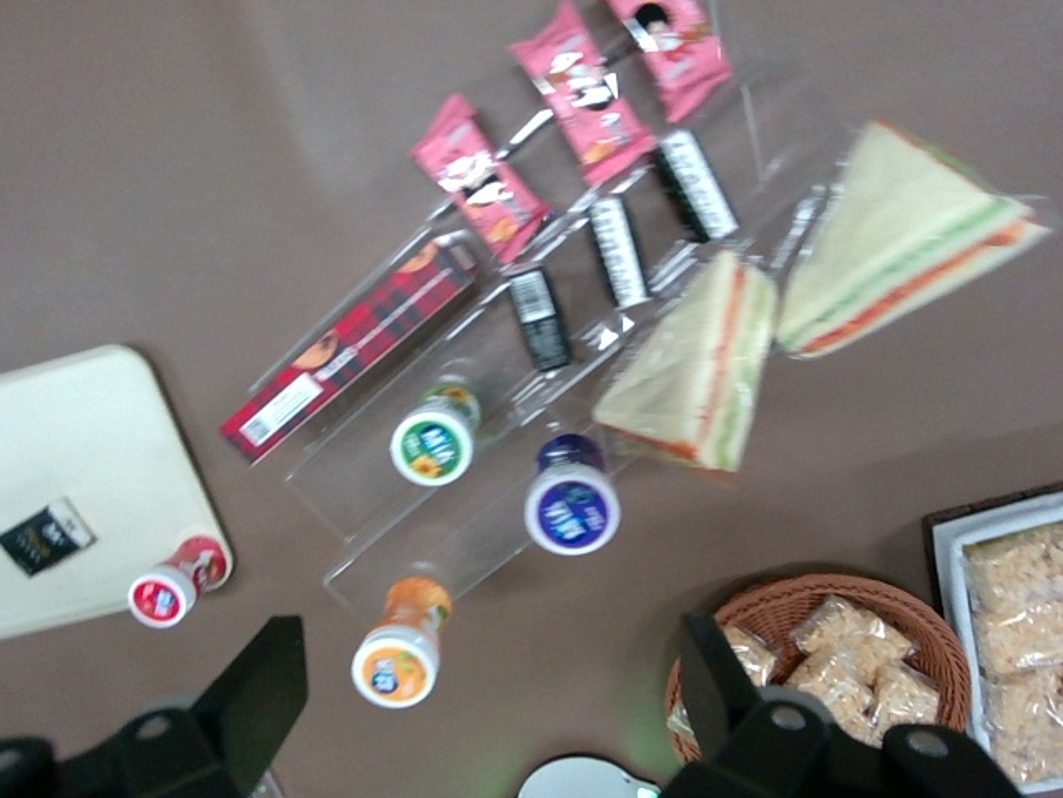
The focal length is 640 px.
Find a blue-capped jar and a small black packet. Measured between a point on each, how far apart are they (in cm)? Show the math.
Blue-capped jar: at (573, 506), depth ≈ 38.8 cm
Small black packet: at (540, 320), depth ≈ 44.7 cm
Gap in the image plane ≈ 12.2 cm
Depth gap = 44.7 - 38.8 = 5.9 cm
Straight-line distance = sqrt(gap in the image plane^2 + depth gap^2) = sqrt(12.2^2 + 5.9^2) = 13.6 cm
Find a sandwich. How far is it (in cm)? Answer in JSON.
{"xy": [685, 398], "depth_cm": 35.7}
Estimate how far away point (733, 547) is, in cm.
64.7
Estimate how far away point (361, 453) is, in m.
0.624
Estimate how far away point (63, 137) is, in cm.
56.5
